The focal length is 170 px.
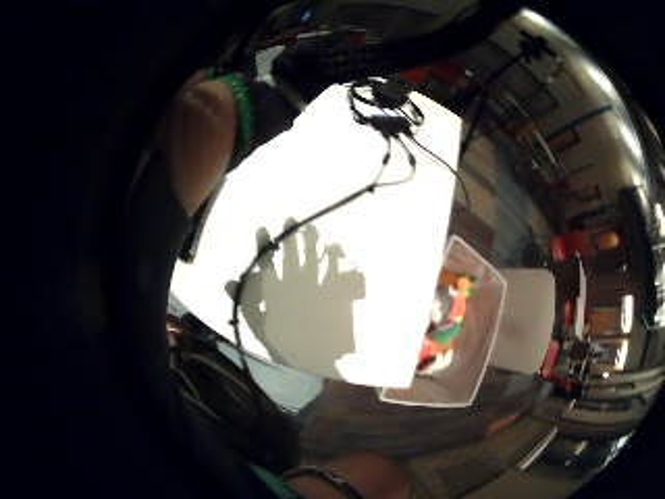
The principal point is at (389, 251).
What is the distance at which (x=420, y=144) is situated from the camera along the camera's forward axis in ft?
1.155
